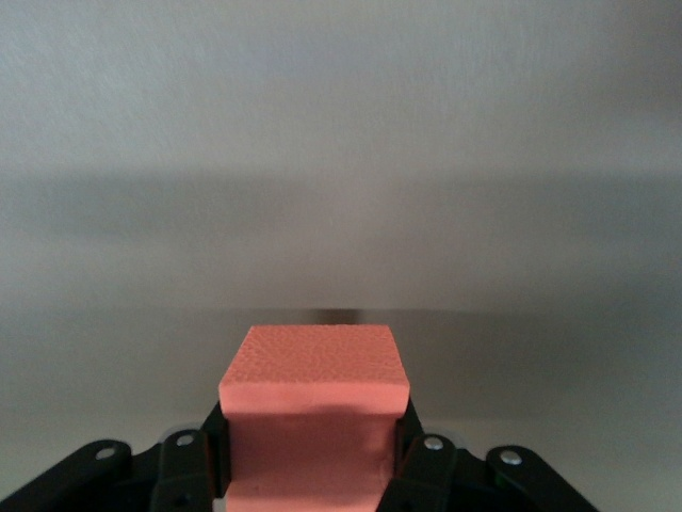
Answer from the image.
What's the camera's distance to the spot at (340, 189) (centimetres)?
Roughly 19.2 cm

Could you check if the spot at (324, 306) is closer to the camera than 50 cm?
Yes

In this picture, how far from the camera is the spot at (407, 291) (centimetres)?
Roughly 20.8 cm

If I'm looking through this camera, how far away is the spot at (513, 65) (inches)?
Roughly 6.9 in

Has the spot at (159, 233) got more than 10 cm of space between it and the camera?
Yes

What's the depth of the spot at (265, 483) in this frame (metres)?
Roughly 0.138 m

